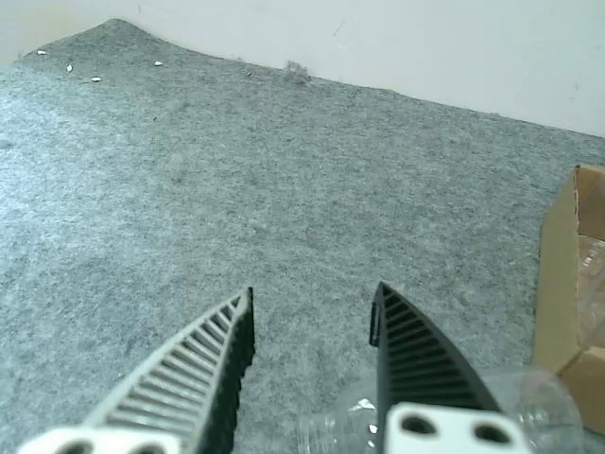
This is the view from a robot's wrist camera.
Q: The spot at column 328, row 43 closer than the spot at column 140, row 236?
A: No.
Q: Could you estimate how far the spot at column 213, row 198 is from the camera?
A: Approx. 36.1 centimeters.
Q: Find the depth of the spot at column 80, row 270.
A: Approx. 30.0 centimeters.
